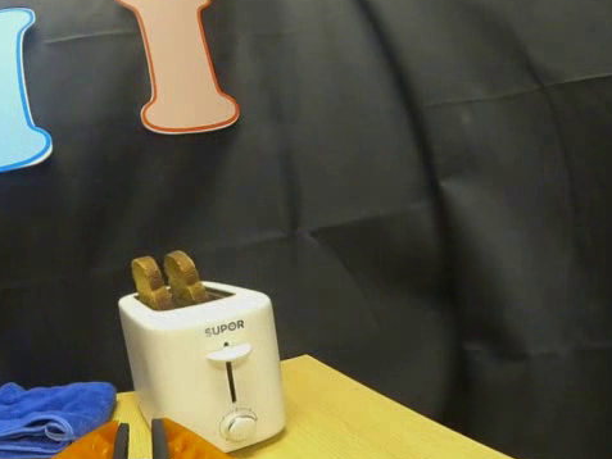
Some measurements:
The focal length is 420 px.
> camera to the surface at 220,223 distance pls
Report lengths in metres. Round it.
0.59 m.
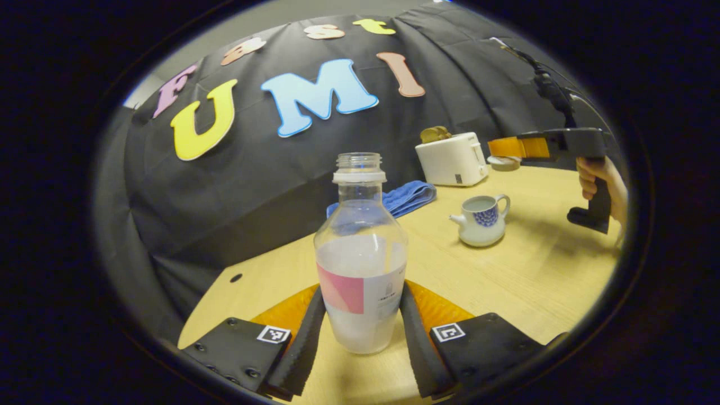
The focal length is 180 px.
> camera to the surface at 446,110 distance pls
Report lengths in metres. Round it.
0.60 m.
